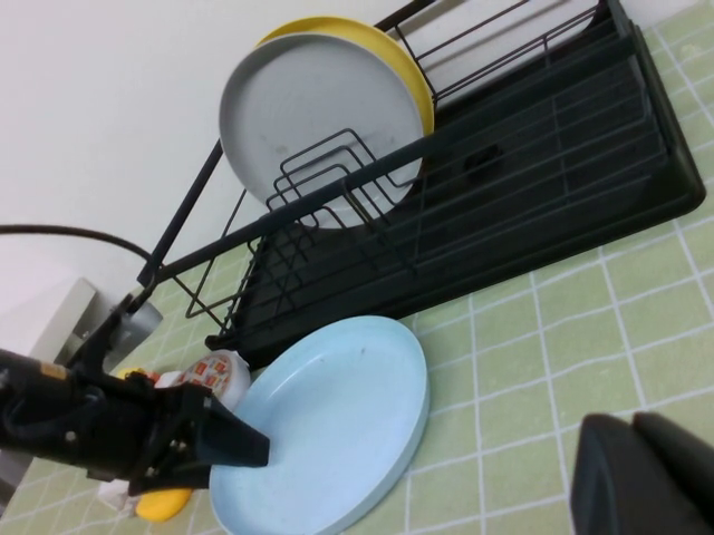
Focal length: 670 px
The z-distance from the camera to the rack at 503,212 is 47.3 cm.
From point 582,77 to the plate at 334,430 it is 25.8 cm.
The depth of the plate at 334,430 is 43.5 cm.
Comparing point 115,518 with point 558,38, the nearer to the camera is point 115,518.
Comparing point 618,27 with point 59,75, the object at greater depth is point 59,75.
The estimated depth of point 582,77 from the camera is 36.5 cm.
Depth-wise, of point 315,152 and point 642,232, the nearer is point 642,232.
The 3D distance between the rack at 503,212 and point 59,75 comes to 54.1 cm.
